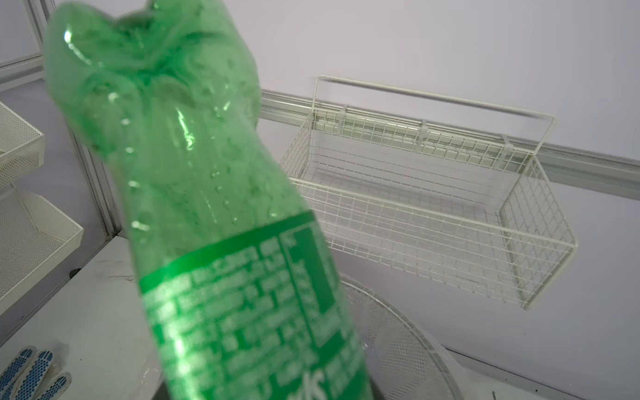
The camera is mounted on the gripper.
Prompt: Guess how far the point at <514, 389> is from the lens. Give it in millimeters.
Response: 613 mm

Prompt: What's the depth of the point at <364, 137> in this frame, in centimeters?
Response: 44.1 cm

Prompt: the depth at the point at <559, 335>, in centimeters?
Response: 57.9 cm

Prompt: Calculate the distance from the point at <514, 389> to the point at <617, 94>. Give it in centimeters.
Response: 47.0 cm

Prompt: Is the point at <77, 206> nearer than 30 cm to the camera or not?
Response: no

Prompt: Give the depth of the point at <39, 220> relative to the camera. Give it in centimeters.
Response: 48.9 cm

